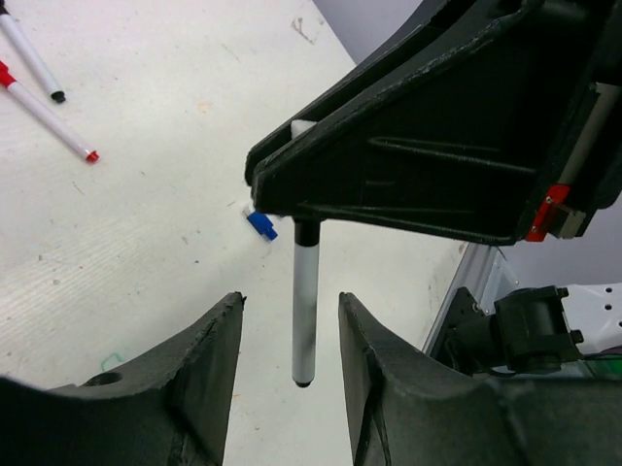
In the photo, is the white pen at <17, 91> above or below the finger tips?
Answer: Above
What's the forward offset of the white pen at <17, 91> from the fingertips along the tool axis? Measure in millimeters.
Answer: About 174 mm
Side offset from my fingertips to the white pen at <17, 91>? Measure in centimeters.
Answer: Left 20.2 cm
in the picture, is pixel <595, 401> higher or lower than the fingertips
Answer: Lower
